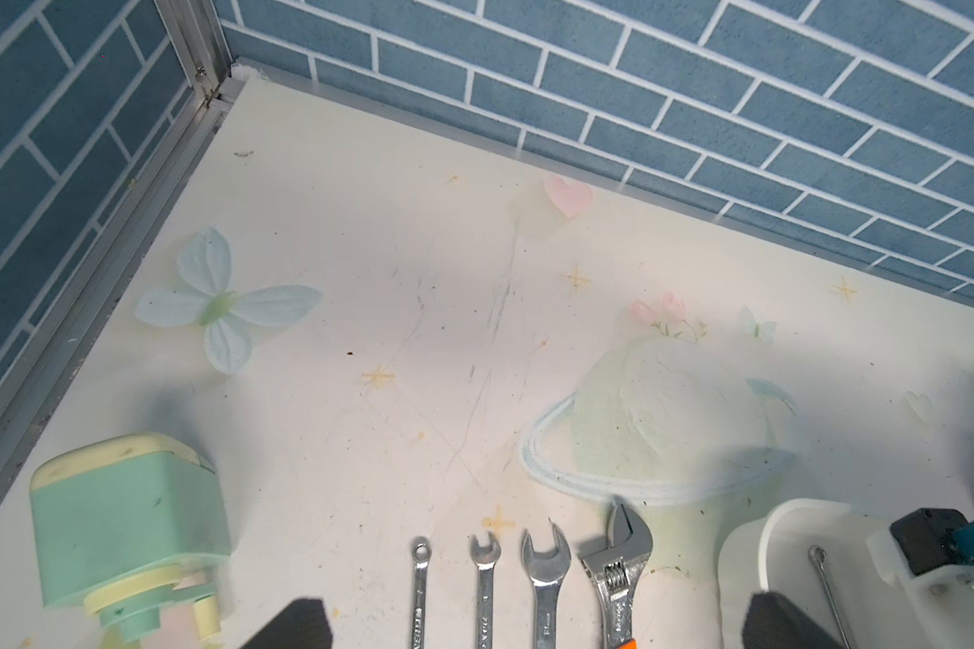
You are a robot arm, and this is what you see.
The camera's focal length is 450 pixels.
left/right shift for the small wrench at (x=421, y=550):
0.077 m left
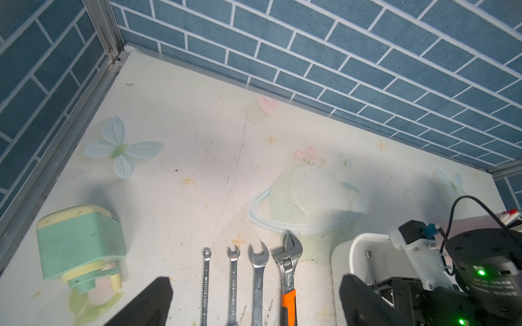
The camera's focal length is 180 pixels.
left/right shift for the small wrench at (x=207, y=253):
0.077 m left
